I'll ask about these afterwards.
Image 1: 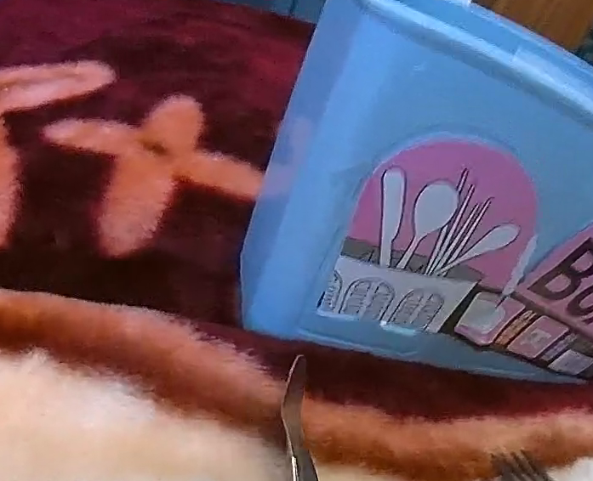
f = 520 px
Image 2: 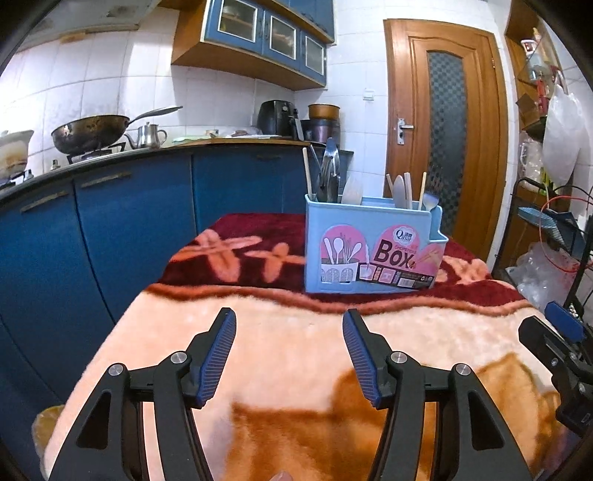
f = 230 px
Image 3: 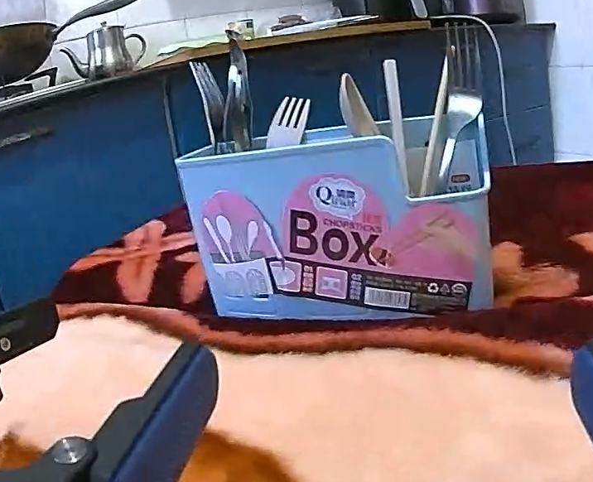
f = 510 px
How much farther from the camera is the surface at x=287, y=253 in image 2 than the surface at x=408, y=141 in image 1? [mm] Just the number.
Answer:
242
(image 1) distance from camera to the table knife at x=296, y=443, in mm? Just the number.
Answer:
132
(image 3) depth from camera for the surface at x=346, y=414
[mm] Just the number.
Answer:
220
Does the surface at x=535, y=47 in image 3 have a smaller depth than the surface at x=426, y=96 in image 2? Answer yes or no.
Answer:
no
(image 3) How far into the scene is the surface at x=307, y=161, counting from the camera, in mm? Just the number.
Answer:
278
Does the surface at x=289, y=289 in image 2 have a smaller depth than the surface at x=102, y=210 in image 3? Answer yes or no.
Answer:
yes
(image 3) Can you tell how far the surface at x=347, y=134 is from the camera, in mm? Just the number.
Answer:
330
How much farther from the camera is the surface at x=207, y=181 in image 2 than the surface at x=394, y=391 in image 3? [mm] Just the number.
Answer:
484
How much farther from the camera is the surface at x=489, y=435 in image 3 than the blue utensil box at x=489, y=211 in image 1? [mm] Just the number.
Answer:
51
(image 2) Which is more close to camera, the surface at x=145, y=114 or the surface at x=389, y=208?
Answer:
surface at x=389, y=208
